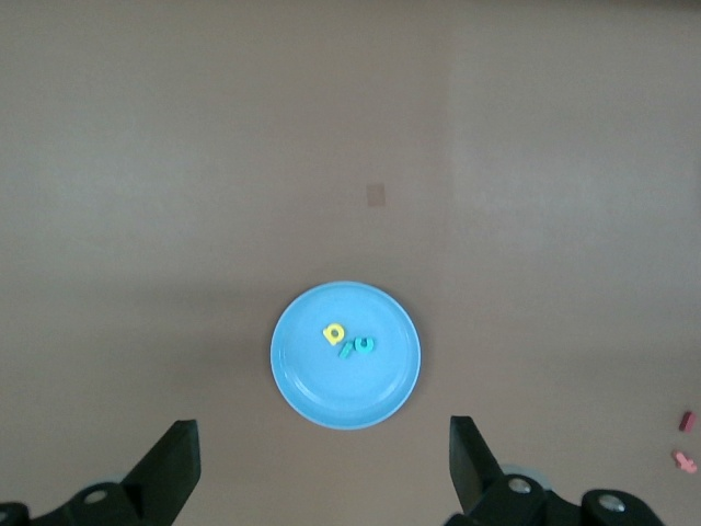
> How far must the end effector move forward until its tips are level with the blue plate located at <318, 389>, in mm? Tell me briefly.
Approx. 406mm.
> How far is the blue plate located at <318, 389> laterally from where the fingertips are, in mm? Tell me briefly.
39mm to the left, more or less.
